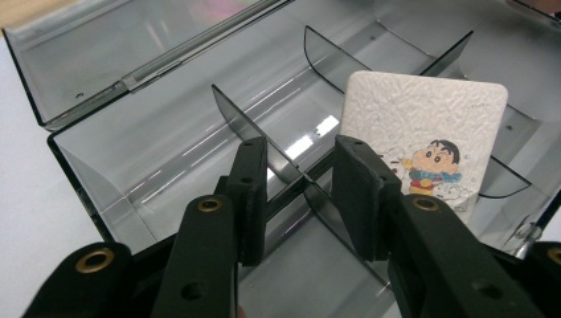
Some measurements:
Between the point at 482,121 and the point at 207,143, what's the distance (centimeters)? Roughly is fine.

12cm

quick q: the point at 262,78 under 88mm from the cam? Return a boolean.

false

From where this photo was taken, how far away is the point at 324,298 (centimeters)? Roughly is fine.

11cm

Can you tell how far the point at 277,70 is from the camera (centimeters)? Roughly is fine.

17cm

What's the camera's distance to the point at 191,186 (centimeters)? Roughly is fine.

13cm

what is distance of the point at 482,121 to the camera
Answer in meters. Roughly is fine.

0.10m

